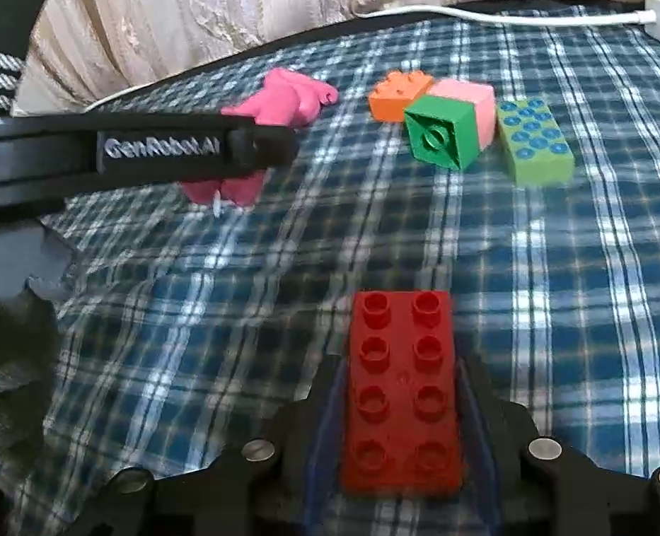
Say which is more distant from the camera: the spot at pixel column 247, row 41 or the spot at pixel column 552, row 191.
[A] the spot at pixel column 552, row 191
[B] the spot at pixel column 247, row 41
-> [B]
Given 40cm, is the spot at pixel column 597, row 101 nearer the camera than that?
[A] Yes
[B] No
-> [A]
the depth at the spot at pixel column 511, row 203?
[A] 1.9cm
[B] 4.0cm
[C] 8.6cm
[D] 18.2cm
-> [D]
